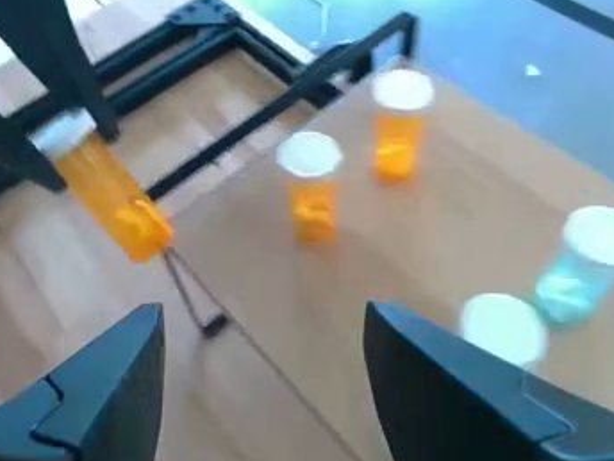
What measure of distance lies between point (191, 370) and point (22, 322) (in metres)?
0.15

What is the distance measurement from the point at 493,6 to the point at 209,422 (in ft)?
5.76

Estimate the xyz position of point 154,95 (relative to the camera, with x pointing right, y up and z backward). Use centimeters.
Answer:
(-15.8, 13.9, -58.0)

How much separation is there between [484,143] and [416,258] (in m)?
0.09

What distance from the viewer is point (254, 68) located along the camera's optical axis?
0.60 metres

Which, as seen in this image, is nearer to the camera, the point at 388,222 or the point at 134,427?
the point at 134,427

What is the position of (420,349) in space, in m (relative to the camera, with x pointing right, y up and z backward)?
(0.016, -0.017, -0.087)

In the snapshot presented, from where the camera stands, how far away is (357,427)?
26.1cm

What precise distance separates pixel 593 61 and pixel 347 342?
5.502 ft

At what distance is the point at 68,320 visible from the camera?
1.482ft

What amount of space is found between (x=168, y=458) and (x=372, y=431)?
0.20 meters

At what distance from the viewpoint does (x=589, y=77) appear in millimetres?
1662

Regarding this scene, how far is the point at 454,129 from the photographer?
348 millimetres

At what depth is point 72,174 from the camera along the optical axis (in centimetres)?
20.9

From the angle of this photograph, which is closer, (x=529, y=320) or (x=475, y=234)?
(x=529, y=320)

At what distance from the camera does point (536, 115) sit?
1.60 meters

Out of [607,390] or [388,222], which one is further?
[388,222]

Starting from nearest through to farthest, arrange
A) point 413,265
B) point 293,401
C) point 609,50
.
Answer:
1. point 413,265
2. point 293,401
3. point 609,50

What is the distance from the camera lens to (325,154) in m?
0.27

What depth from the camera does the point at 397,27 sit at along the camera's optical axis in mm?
350

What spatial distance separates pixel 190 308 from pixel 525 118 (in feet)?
4.47

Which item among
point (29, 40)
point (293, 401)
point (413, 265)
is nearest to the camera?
point (29, 40)

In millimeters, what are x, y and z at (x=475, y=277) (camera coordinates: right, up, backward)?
(81, -23, -298)
